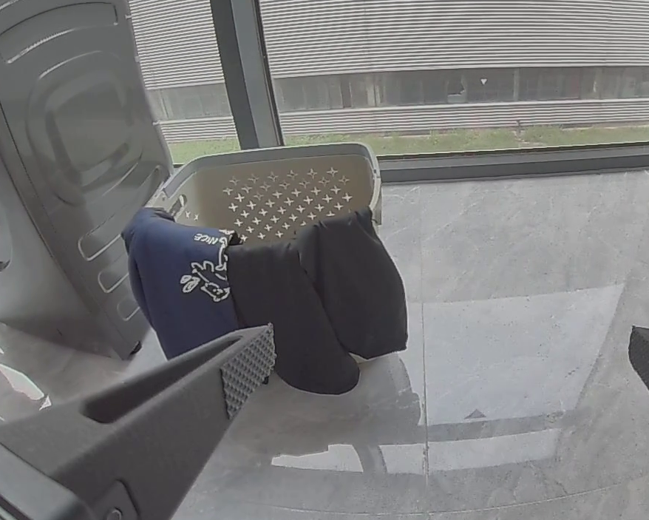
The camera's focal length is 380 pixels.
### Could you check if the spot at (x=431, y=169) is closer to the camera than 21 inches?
Nope

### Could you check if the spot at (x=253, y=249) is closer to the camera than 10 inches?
Nope

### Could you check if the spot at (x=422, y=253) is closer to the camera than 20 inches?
Nope

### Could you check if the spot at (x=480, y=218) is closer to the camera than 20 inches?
Nope

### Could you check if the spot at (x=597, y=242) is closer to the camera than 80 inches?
Yep

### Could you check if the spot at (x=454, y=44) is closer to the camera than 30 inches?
Nope

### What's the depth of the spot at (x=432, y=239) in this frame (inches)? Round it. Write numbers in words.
Thirty-nine inches

